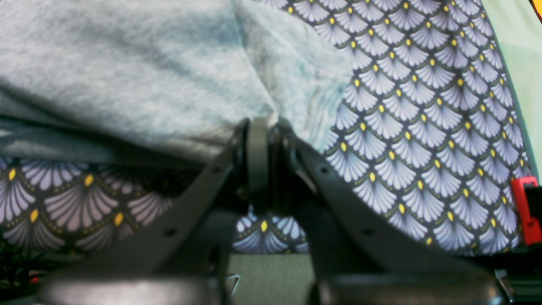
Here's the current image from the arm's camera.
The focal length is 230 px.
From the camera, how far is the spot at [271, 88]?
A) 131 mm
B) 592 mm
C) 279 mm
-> A)
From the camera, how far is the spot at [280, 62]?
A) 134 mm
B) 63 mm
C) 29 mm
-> A)
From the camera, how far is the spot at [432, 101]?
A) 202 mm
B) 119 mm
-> A)
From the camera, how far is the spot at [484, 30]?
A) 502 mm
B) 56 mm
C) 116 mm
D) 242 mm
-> D)
